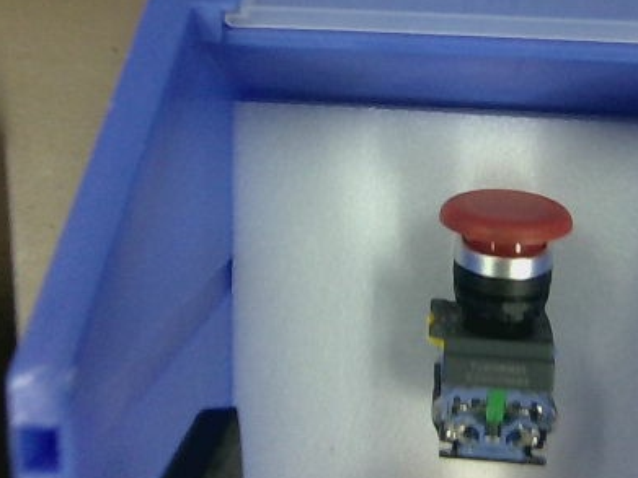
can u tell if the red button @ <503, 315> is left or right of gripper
right
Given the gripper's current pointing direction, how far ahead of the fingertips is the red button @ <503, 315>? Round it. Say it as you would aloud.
five centimetres
